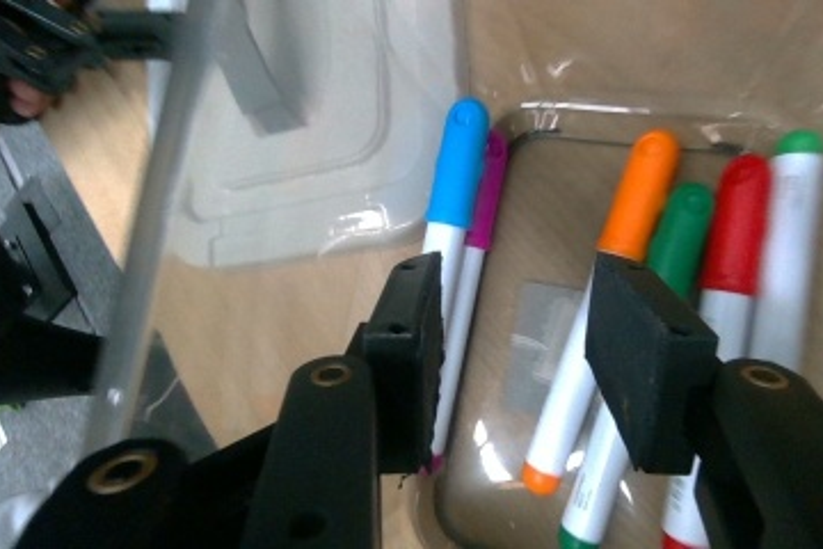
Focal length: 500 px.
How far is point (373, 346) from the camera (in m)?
0.074
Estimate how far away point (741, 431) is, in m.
0.061
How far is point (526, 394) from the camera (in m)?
0.193
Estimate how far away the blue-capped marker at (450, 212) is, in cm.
18.6
